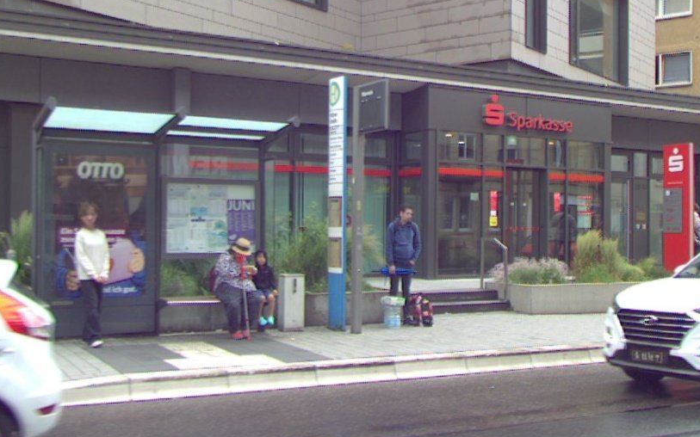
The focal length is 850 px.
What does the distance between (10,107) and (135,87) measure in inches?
85.0

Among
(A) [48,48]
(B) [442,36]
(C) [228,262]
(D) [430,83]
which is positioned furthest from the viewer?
(B) [442,36]

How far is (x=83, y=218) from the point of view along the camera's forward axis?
1016cm

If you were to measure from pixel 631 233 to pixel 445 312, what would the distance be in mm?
10485

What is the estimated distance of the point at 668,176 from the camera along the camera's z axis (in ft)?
57.2

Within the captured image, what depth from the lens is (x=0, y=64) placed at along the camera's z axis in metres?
14.2

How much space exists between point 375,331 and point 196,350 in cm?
283

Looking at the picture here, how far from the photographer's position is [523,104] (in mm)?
18695

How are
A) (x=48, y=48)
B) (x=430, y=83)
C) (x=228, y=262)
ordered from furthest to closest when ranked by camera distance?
(x=430, y=83) → (x=48, y=48) → (x=228, y=262)

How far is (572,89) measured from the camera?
768 inches

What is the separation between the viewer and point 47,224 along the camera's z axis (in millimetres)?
10255

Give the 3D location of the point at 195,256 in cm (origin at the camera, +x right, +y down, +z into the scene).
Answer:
(-231, 54, 1259)

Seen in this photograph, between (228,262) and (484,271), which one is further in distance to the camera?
(484,271)

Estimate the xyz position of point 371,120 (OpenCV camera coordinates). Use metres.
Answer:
(0.29, -1.26, 11.33)

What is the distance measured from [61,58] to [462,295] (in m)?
8.03

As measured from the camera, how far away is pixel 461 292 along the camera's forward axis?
49.2ft

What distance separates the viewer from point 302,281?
13.0 m

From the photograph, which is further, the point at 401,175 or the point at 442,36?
the point at 442,36

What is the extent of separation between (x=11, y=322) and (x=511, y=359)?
6789 mm

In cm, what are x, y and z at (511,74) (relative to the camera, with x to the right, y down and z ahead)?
(355, -305, 1866)

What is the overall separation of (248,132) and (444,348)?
12.7 ft

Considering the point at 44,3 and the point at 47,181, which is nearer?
the point at 47,181

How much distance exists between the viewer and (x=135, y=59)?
49.9 feet
